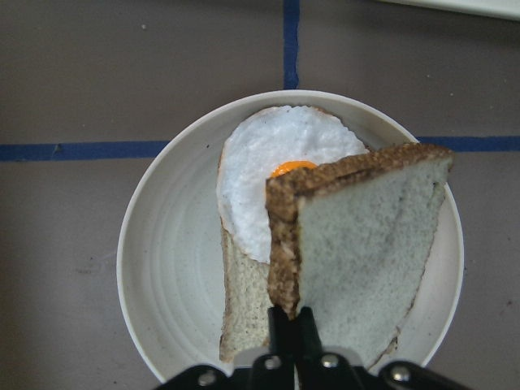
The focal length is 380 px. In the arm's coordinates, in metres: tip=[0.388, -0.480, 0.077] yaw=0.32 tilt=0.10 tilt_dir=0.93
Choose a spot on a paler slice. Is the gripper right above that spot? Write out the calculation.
Paler slice: pixel (240, 318)
Going straight down, the gripper lands at: (274, 291)
Gap right in the image ≈ -0.021 m
Gap up in the image ≈ -0.015 m
Image right, in the arm's axes = (cos(yaw), sin(yaw)) = (cos(0.32), sin(0.32)) = (0.949, 0.315)
Image up, in the arm's axes = (-sin(yaw), cos(yaw)) = (-0.315, 0.949)
Move = gap right × image right + gap up × image up = -0.021 × (0.949, 0.315) + (-0.015) × (-0.315, 0.949) = (-0.015, -0.021) m
Goal = tip + move = (0.388, -0.480) + (-0.015, -0.021) = (0.373, -0.501) m
Distance to move = √((-0.015)² + (-0.021)²) = 0.026 m
Lined up (within 0.02 m)? 0.026 ≥ 0.02, so no
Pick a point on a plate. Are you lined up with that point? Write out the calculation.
Plate: pixel (155, 269)
Going straight down, the gripper lands at: (274, 291)
Gap right in the image ≈ -0.069 m
Gap up in the image ≈ 0.014 m
Image right, in the arm's axes = (cos(yaw), sin(yaw)) = (cos(0.32), sin(0.32)) = (0.949, 0.315)
Image up, in the arm's axes = (-sin(yaw), cos(yaw)) = (-0.315, 0.949)
Move = gap right × image right + gap up × image up = -0.069 × (0.949, 0.315) + 0.014 × (-0.315, 0.949) = (-0.070, -0.008) m
Goal = tip + move = (0.388, -0.480) + (-0.070, -0.008) = (0.318, -0.488) m
Distance to move = √((-0.070)² + (-0.008)²) = 0.070 m
Lined up (within 0.02 m)? 0.070 ≥ 0.02, so no
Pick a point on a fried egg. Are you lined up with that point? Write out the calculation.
Fried egg: pixel (276, 153)
Going straight down, the gripper lands at: (274, 291)
Gap right in the image ≈ 0.001 m
Gap up in the image ≈ 0.080 m
Image right, in the arm's axes = (cos(yaw), sin(yaw)) = (cos(0.32), sin(0.32)) = (0.949, 0.315)
Image up, in the arm's axes = (-sin(yaw), cos(yaw)) = (-0.315, 0.949)
Move = gap right × image right + gap up × image up = 0.001 × (0.949, 0.315) + 0.080 × (-0.315, 0.949) = (-0.024, 0.076) m
Goal = tip + move = (0.388, -0.480) + (-0.024, 0.076) = (0.364, -0.404) m
Distance to move = √((-0.024)² + 0.076²) = 0.080 m
Lined up (within 0.02 m)? 0.080 ≥ 0.02, so no
